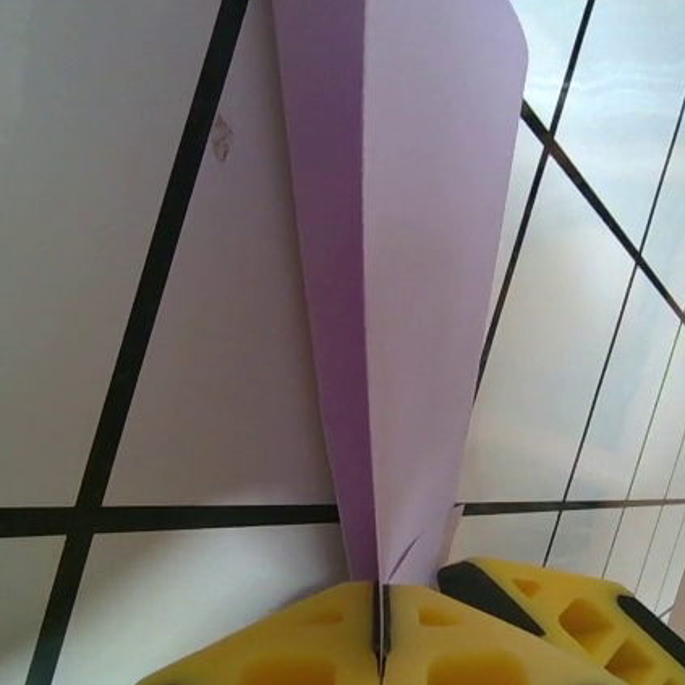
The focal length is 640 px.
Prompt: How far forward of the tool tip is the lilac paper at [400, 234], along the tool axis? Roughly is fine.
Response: 52 mm

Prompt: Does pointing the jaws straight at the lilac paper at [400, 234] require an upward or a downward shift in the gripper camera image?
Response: up

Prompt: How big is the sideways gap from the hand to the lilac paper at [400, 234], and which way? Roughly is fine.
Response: right: 4 mm

